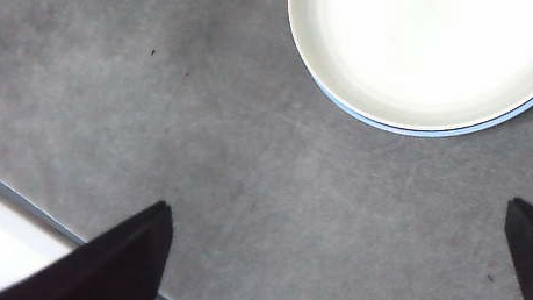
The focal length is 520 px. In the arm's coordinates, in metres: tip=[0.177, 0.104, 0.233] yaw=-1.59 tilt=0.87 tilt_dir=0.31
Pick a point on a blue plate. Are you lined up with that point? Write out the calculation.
Blue plate: at (459, 130)
Going straight down, the gripper lands at: (468, 291)
Offset right in the picture ≈ 0.006 m
Offset up in the picture ≈ 0.091 m
Picture right, in the arm's axes = (cos(yaw), sin(yaw)) = (cos(-1.59), sin(-1.59)) = (-0.019, -1.000)
Picture up, in the arm's axes = (-sin(yaw), cos(yaw)) = (1.000, -0.019)
Move = offset right × picture right + offset up × picture up = 0.006 × (-0.019, -1.000) + 0.091 × (1.000, -0.019) = (0.091, -0.008) m
Target = tip + move = (0.177, 0.104) + (0.091, -0.008) = (0.268, 0.096) m
Length of the move = √(0.091² + (-0.008)²) = 0.091 m
Lined up (within 0.02 m)? 0.091 ≥ 0.02, so no
